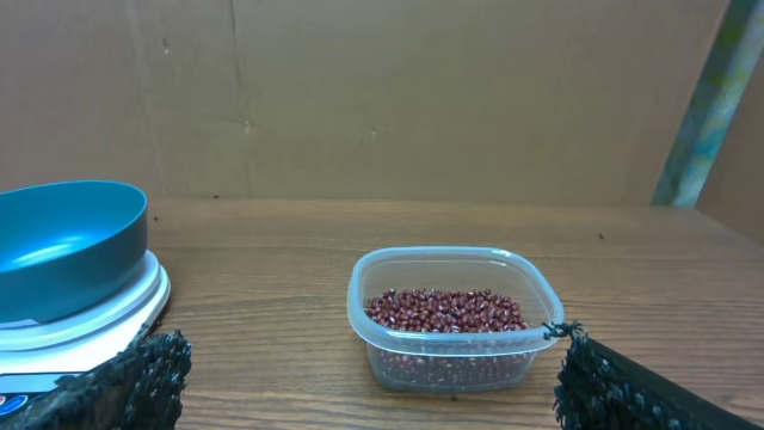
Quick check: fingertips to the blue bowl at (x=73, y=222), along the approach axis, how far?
Something like 28.1 cm.

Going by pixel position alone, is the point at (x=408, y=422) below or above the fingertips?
The point at (x=408, y=422) appears below the fingertips in the shot.

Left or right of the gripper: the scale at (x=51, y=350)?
Left!

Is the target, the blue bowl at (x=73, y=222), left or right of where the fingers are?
Going by the photo, left.

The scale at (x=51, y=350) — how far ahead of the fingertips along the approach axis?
Around 15.3 cm forward.

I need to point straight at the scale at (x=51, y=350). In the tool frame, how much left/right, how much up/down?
Aligning the claw with the scale at (x=51, y=350) in the gripper's frame takes 25.4 cm left and 14.9 cm down.

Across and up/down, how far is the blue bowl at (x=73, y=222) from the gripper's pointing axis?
Move the gripper 31.6 cm left and 10.2 cm down.

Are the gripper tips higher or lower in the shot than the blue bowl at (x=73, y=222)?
In the shot, the gripper tips appear lower than the blue bowl at (x=73, y=222).

